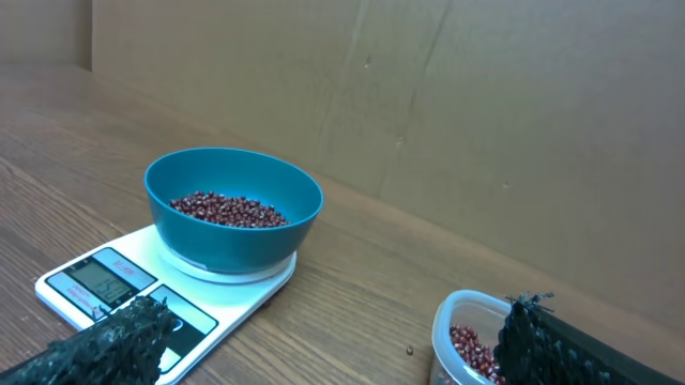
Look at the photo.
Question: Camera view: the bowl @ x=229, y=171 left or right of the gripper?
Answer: left

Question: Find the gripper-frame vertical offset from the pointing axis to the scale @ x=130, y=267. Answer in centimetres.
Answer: down 12.3 centimetres

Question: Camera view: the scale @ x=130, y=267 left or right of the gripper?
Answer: left

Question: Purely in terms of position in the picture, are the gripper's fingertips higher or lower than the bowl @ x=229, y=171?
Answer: lower

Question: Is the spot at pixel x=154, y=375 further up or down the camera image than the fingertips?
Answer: down

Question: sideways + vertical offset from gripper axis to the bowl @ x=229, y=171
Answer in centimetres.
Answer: left 13.2 centimetres; down 7.8 centimetres

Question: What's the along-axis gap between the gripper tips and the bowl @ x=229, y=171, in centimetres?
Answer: about 31.0 centimetres

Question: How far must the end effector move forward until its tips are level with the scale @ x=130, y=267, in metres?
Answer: about 0.183 metres

